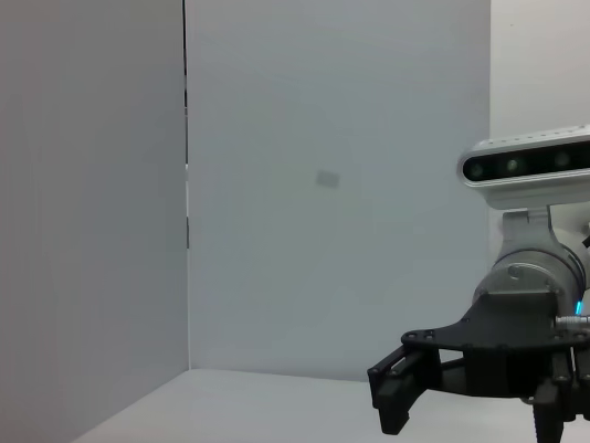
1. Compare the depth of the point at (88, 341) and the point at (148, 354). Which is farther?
the point at (148, 354)
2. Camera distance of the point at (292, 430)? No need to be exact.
0.71 meters
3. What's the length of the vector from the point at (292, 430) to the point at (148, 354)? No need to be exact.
0.22 meters
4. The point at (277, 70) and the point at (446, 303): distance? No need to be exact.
0.37 meters
